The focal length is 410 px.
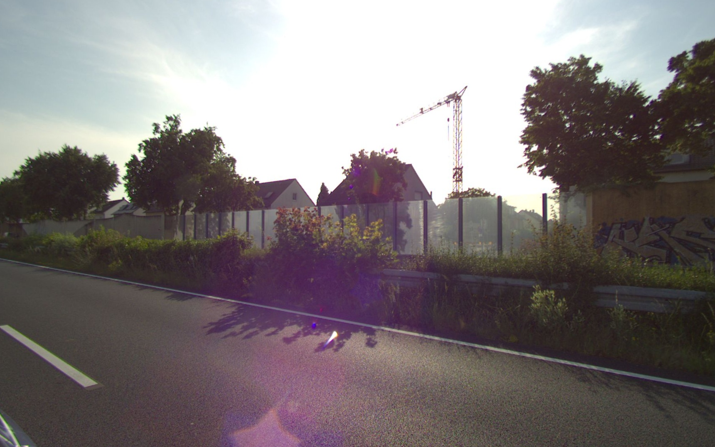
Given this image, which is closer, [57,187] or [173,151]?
[173,151]

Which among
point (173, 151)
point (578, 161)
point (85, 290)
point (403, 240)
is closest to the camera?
point (85, 290)

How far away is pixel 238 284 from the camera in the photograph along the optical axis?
10070mm

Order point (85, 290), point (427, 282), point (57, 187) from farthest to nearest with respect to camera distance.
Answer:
point (57, 187)
point (85, 290)
point (427, 282)

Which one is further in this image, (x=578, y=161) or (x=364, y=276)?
(x=578, y=161)

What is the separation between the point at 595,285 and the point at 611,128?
1652 cm

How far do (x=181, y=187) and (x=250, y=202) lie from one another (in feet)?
21.5

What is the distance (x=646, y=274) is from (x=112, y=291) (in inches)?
435

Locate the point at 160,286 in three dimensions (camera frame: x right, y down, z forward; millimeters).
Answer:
(-5311, 1635, 10892)

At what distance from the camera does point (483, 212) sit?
2974 inches

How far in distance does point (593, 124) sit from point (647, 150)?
2.65m

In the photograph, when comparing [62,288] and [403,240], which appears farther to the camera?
[403,240]

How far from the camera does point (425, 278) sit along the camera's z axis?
739 cm

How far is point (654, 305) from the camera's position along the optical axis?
5443 millimetres

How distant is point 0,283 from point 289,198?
174ft

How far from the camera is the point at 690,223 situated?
1492 cm

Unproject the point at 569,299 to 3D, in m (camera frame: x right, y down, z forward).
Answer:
(2.90, 1.01, 5.85)

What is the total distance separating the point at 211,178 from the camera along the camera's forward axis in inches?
1511

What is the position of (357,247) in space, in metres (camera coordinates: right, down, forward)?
(0.00, 0.51, 9.19)

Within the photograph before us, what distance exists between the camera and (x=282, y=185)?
65924mm

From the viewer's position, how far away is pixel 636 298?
5.57 metres

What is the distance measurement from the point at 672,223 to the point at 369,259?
1288 cm

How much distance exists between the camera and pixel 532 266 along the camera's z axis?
6513 mm
